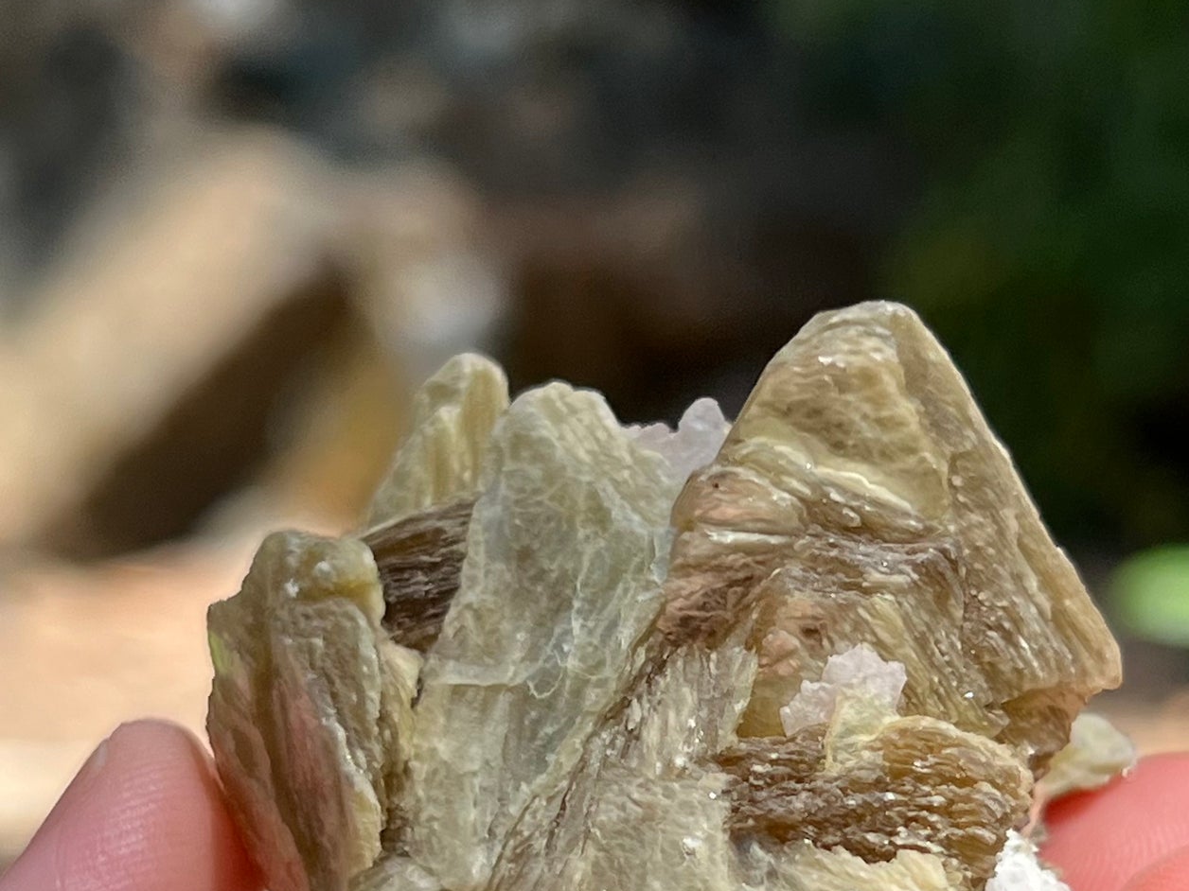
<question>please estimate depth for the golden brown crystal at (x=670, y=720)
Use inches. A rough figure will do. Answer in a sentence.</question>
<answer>I'd say 7 inches.</answer>
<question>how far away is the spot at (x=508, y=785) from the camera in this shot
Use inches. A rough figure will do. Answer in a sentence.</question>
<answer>The camera is 7 inches from the spot at (x=508, y=785).</answer>
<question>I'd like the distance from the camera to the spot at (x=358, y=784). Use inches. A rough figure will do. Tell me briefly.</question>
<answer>7 inches, roughly.</answer>
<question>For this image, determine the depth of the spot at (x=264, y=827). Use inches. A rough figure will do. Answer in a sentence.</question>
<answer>That's 7 inches.</answer>
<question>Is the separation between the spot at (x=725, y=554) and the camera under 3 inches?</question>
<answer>no</answer>
